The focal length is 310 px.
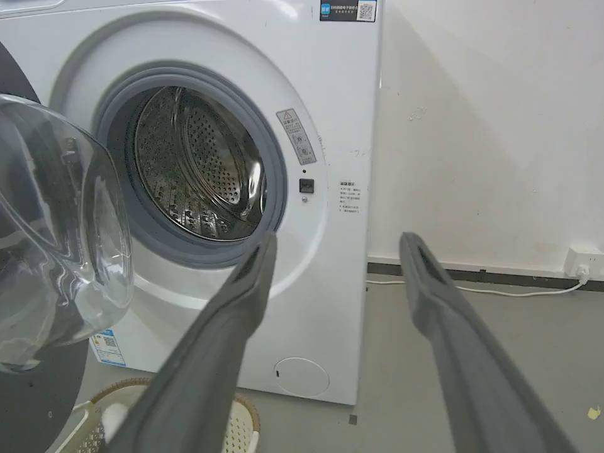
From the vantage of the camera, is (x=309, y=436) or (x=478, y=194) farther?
(x=478, y=194)

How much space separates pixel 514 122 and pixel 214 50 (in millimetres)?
791

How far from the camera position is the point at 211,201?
0.861 metres

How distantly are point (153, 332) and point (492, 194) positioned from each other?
3.139 feet

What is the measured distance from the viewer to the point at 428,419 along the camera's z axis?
603 mm

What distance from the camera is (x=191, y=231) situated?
0.674 m

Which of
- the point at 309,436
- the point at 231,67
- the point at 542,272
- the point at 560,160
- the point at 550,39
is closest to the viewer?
the point at 231,67

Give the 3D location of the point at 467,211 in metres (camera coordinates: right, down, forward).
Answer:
(0.516, -0.048, 0.916)

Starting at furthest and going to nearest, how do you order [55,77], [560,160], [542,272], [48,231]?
[542,272]
[560,160]
[55,77]
[48,231]

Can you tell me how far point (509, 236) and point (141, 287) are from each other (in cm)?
100.8

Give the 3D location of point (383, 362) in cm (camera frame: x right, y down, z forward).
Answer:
(20.1, 33.5, 74.5)

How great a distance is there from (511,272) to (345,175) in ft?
2.763

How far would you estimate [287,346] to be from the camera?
0.587 metres

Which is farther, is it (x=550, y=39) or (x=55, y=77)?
(x=550, y=39)

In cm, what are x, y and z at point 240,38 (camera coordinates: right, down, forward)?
(-8.0, -24.3, 40.1)

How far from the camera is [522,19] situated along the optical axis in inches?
27.12

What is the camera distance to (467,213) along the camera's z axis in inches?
36.11

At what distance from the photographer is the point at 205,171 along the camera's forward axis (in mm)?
840

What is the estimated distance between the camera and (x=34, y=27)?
0.458 metres

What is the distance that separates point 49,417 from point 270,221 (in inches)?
13.35

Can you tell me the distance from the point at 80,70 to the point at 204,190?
0.384 meters

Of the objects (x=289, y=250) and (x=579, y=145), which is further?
(x=579, y=145)

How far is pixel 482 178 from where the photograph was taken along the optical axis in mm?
865
